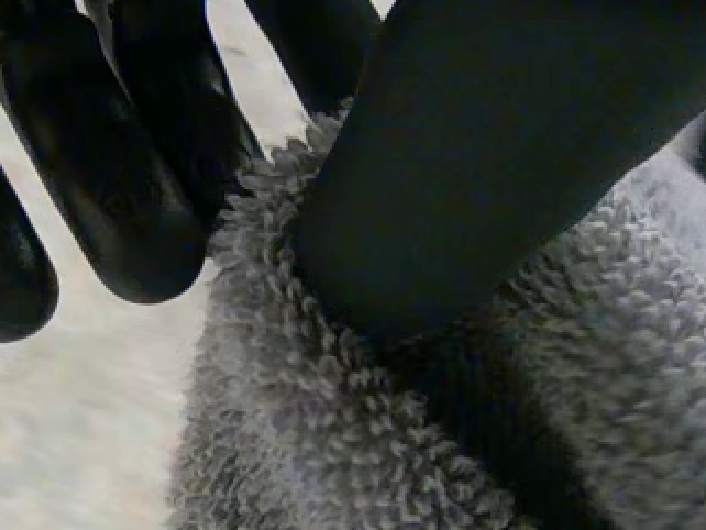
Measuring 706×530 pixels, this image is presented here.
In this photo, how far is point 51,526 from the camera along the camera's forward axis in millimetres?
652

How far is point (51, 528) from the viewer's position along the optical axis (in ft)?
2.14

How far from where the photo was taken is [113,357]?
2.228 feet

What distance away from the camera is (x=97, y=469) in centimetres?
66.9

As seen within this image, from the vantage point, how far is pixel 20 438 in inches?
25.49

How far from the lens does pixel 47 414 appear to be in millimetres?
656

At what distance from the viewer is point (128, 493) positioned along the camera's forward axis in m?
0.68
